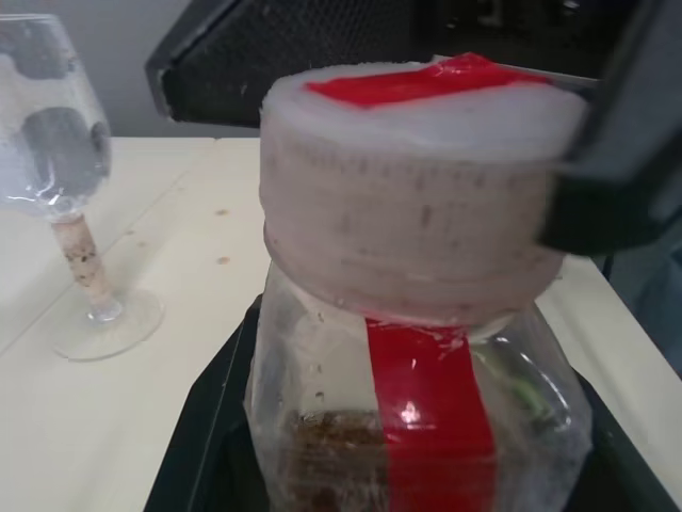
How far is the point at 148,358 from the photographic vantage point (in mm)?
251

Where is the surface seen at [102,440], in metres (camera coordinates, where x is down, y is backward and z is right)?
(0.091, -0.207, -0.119)

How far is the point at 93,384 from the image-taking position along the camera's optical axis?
236 millimetres

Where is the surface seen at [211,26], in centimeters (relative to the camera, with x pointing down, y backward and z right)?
(-3.4, -6.2, -1.9)

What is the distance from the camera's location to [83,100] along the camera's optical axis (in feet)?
0.659

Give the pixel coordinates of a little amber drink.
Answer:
(341,443)

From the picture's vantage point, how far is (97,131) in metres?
0.210

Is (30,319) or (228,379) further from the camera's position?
(30,319)

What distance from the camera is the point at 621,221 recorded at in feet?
0.169

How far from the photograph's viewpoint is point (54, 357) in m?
0.253

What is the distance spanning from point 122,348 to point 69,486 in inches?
3.39

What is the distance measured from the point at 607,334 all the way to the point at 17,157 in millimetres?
342

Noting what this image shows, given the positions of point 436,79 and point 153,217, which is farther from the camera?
point 153,217

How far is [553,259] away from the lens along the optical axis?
0.224 ft

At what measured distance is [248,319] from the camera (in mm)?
72

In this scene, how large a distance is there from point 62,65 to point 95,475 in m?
0.188

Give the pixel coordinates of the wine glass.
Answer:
(66, 160)

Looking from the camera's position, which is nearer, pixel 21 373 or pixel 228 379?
pixel 228 379

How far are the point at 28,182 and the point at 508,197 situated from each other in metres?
0.232
